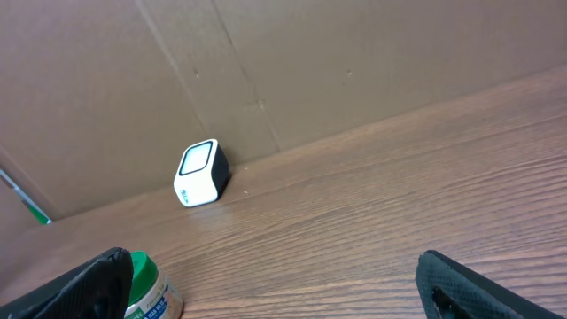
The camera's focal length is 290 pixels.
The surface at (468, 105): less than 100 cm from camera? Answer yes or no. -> yes
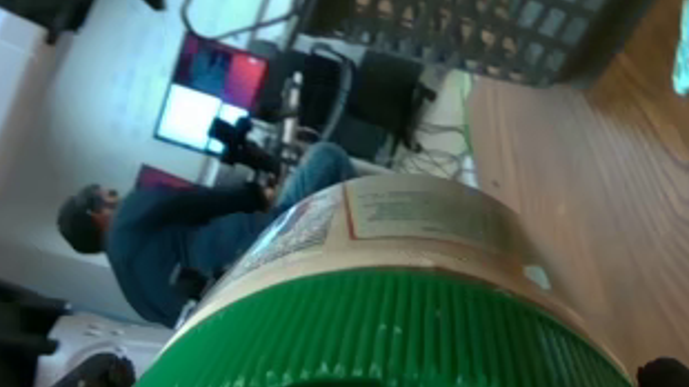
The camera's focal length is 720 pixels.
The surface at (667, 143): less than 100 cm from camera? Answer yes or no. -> yes
